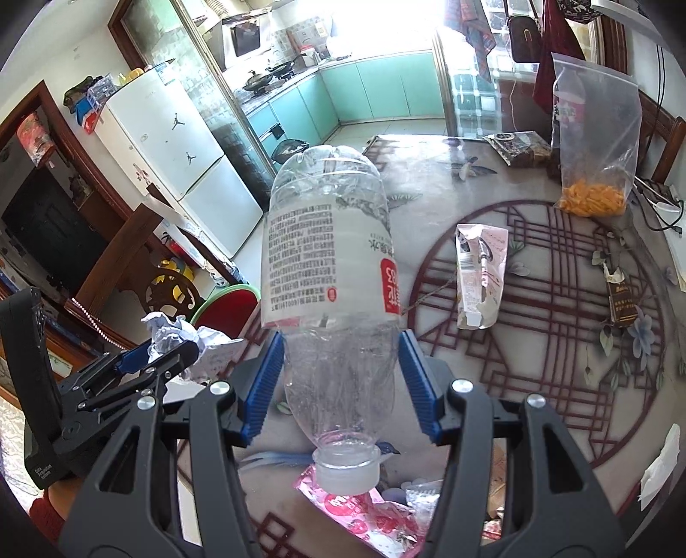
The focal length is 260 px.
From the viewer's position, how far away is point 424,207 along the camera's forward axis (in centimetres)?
44.0

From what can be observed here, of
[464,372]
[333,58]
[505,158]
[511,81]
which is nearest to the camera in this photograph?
[464,372]

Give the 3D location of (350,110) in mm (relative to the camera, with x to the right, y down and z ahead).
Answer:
(95, -1713, 2501)

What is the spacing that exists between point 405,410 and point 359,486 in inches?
7.52

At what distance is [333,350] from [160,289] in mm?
709

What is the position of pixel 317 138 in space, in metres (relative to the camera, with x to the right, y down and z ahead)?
(-0.240, -1.311, 2.431)

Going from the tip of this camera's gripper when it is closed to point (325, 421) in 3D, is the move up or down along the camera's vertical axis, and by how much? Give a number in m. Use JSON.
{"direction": "down", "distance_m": 0.029}

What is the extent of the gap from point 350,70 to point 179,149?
1.807 metres

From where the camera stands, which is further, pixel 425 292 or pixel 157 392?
pixel 425 292

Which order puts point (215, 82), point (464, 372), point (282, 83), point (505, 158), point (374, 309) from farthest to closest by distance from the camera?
point (282, 83)
point (215, 82)
point (505, 158)
point (464, 372)
point (374, 309)

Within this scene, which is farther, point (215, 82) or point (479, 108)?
point (215, 82)

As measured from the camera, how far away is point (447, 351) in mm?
284

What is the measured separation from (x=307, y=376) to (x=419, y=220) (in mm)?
375

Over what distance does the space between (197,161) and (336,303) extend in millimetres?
1743

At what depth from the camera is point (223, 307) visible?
0.624m

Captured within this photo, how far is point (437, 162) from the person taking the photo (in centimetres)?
50.7

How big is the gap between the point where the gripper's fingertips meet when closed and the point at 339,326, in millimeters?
35

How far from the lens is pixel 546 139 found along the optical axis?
0.704 m

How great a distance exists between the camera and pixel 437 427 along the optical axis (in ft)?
0.208

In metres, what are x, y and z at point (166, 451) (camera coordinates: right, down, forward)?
(-0.053, 0.055, 0.052)

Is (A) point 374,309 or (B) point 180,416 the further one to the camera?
(A) point 374,309

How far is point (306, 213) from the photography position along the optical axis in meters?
0.109

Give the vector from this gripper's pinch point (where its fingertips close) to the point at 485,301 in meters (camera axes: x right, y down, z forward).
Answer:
(0.147, -0.003, 0.114)

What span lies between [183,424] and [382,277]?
3.58 inches

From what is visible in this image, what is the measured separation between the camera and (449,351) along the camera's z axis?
0.931 feet

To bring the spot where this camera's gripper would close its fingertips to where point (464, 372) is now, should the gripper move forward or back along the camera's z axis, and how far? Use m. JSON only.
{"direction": "forward", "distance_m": 0.132}

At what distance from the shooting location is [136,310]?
1880 mm
